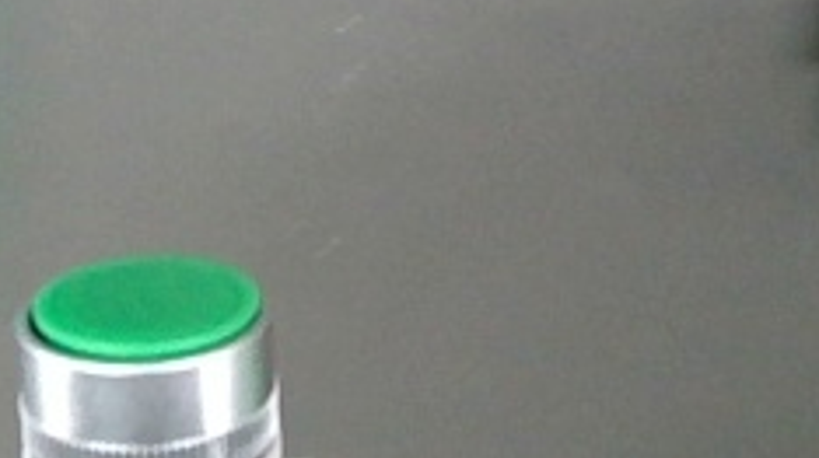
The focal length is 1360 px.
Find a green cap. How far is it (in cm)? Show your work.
Pixel: (141, 309)
Edges: (33, 309), (260, 309)
Size in pixels = 260 - 33 = 227 px
Real size ~ 2.5 cm
Depth = focal length * real size / size in pixels = 1360 * 2.5 / 227 = 15.0 cm
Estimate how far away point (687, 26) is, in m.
0.43
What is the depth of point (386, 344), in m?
0.50
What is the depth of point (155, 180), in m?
0.48
